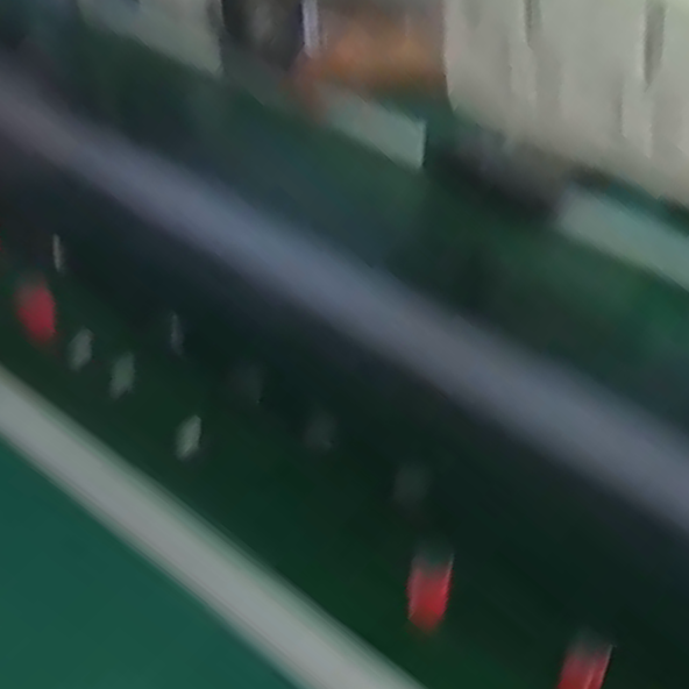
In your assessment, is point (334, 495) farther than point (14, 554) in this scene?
Yes

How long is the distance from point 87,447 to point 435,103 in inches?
28.51

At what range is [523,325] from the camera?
143.1 cm

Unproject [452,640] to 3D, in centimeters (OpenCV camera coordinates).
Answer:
(12.1, 33.5, 91.8)

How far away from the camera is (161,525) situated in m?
0.842

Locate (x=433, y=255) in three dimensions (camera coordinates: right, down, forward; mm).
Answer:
(153, -136, 1433)

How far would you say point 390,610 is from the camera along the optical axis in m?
0.911

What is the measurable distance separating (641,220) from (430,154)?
0.331 m

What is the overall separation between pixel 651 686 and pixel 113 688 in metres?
0.562

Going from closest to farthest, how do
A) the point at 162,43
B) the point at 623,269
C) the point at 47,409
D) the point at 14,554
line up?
the point at 14,554 → the point at 47,409 → the point at 623,269 → the point at 162,43

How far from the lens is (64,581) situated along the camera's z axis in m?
0.785

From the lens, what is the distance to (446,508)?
37.00 inches

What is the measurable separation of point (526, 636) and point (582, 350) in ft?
2.009

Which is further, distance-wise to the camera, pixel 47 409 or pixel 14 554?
pixel 47 409

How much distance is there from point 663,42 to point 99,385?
2.343 feet

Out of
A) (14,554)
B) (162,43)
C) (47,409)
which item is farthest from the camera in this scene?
(162,43)

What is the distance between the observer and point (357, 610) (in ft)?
2.979

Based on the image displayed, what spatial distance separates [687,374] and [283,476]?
0.768 meters

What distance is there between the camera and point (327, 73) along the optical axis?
4.896 ft

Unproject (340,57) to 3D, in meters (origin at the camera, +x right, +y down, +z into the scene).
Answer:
(0.010, -0.426, 1.454)

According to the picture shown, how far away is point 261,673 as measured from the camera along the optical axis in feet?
2.824

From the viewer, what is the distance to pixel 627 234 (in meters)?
1.146
